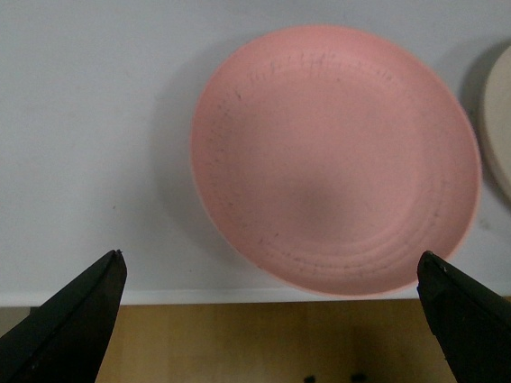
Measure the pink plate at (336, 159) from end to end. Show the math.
Actual size ≈ 22.0 cm
Endpoints: (204, 88), (466, 233)
Size in the image = √((466 − 204)² + (233 − 88)²) = 299 px
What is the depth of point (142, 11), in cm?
34.6
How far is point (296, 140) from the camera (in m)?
0.301
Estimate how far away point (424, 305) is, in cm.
9.8
